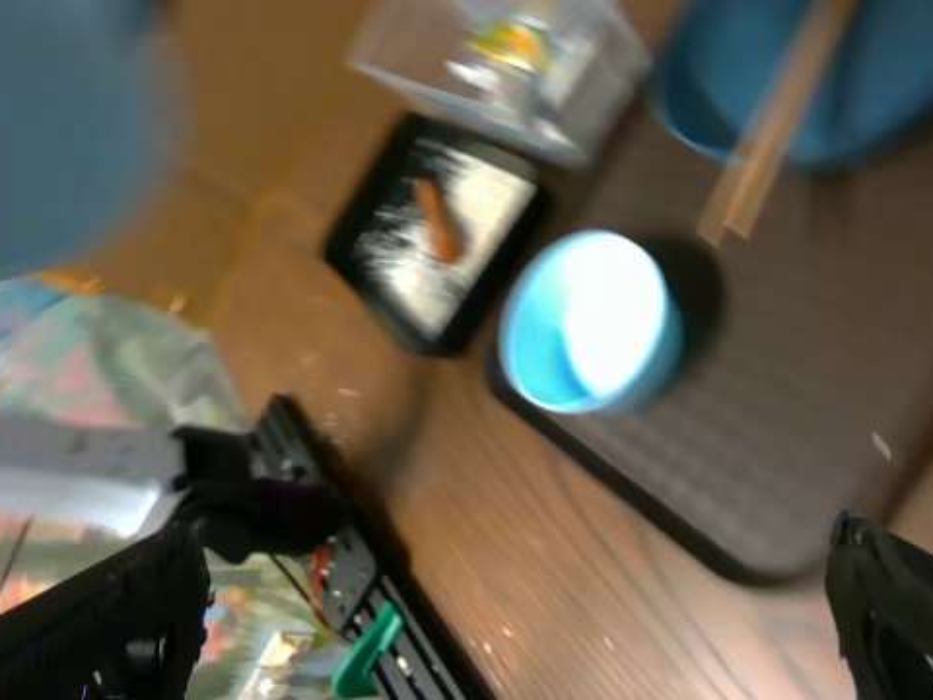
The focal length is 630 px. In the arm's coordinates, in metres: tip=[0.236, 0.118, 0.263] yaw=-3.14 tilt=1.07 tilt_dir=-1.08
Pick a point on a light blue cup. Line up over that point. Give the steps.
Light blue cup: at (589, 321)
Where the gripper would land: (904, 633)
Error right in the picture ≈ -0.149 m
Error up in the picture ≈ 0.207 m
Picture right, in the arm's axes = (cos(yaw), sin(yaw)) = (cos(-3.14), sin(-3.14)) = (-1.000, -0.002)
Picture up, in the arm's axes = (-sin(yaw), cos(yaw)) = (0.002, -1.000)
Move = error right × picture right + error up × picture up = -0.149 × (-1.000, -0.002) + 0.207 × (0.002, -1.000) = (0.149, -0.207) m
Target = tip + move = (0.236, 0.118) + (0.149, -0.207) = (0.385, -0.089) m
Length of the move = √(0.149² + (-0.207)²) = 0.255 m
Lined up before moving (within 0.02 m)? 0.255 ≥ 0.02, so no
